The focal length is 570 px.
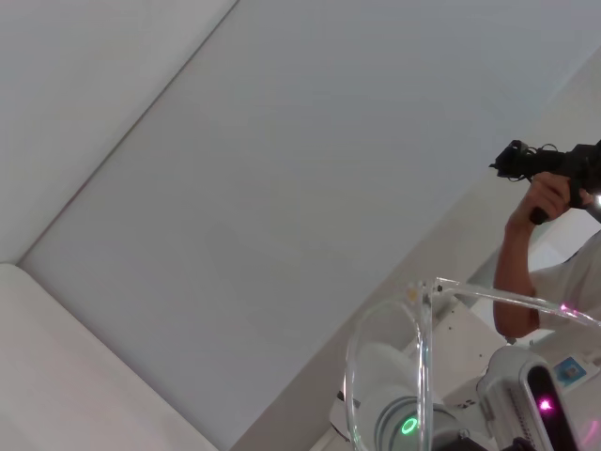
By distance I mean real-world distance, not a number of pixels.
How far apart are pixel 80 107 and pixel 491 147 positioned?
19.84 inches

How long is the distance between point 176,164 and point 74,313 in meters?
0.250

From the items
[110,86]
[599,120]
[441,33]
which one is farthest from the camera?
[599,120]

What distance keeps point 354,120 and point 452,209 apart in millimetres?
177

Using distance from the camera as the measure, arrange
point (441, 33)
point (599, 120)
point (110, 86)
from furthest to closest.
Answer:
1. point (599, 120)
2. point (441, 33)
3. point (110, 86)

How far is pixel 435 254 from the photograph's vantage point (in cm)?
173.0

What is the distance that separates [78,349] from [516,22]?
693 millimetres

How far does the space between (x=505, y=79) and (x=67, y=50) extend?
52.2 centimetres

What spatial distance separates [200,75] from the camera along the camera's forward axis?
0.770 meters

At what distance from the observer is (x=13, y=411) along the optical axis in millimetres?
555

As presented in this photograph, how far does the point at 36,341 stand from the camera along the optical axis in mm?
677

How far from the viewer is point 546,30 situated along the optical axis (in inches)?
28.74

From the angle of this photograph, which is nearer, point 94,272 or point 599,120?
point 94,272

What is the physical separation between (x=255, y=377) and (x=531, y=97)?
515 mm

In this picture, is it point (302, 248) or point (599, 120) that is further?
point (599, 120)

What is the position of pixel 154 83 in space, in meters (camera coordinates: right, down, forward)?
(-0.179, -0.186, 0.737)

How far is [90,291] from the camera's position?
0.797 m

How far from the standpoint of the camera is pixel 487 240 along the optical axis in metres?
1.737

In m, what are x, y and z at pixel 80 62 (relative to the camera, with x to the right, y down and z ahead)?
(-0.212, -0.164, 0.572)

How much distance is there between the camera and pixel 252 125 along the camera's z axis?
0.768 metres

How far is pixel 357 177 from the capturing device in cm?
75.9

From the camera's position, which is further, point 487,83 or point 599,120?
point 599,120

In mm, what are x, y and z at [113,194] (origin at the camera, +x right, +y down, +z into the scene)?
(-248, -46, 788)
